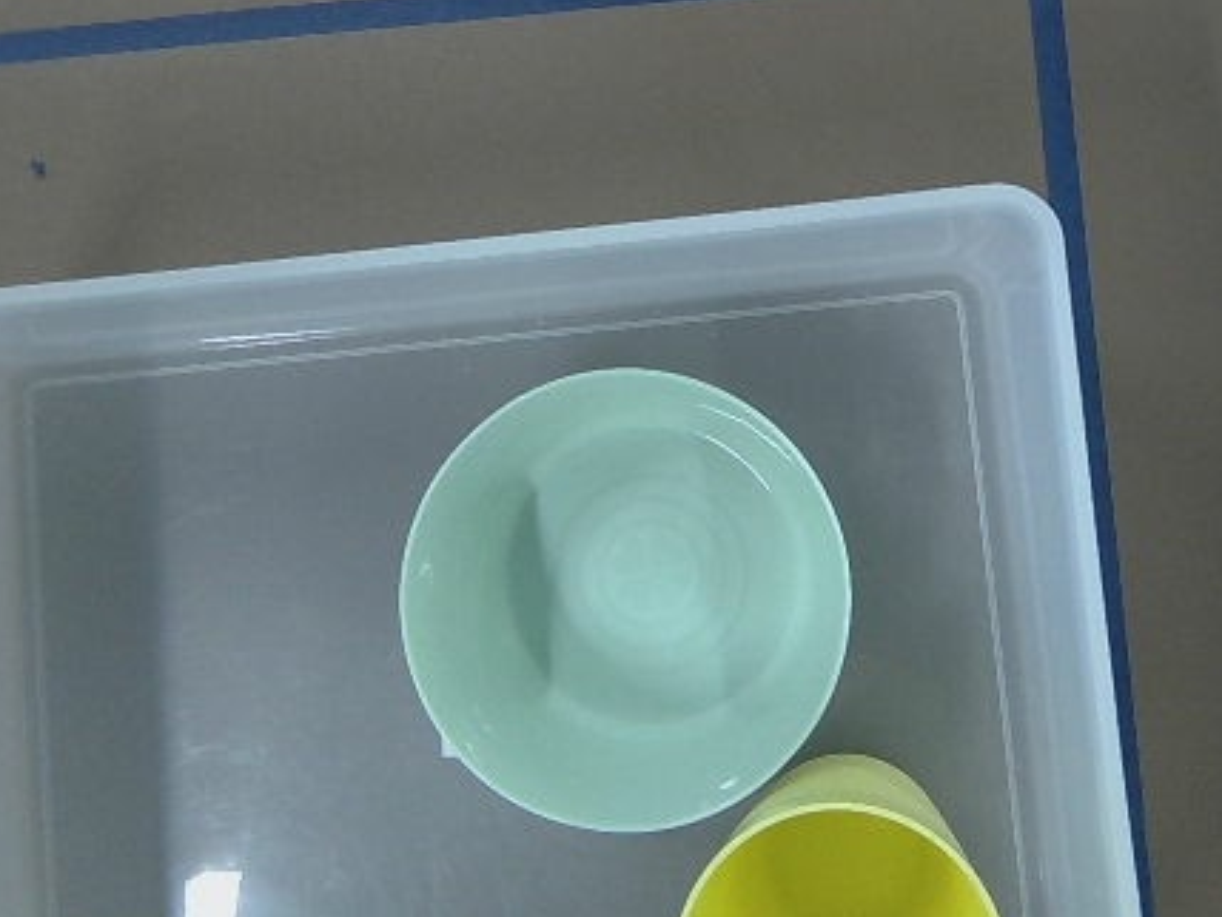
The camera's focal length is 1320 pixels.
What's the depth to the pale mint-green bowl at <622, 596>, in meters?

~0.386 m

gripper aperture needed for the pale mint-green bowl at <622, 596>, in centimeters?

~12.0 cm

